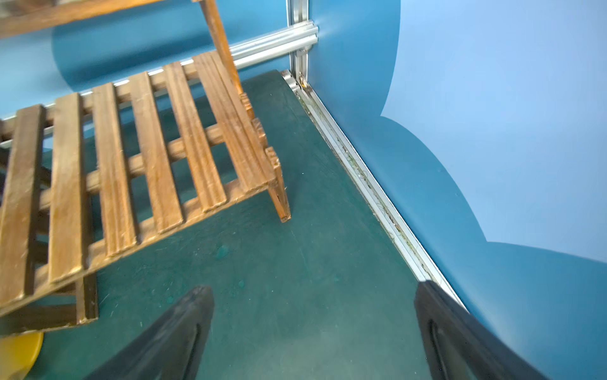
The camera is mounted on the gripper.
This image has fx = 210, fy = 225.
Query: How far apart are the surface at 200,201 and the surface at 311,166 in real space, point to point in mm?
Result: 231 mm
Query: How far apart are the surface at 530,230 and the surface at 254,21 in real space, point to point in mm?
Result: 502 mm
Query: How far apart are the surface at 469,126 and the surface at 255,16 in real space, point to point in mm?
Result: 402 mm
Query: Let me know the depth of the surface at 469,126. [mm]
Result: 221 mm
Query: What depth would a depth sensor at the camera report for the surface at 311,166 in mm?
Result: 397 mm
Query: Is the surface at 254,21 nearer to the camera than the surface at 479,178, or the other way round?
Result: The surface at 479,178
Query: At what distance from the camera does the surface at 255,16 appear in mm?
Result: 405 mm
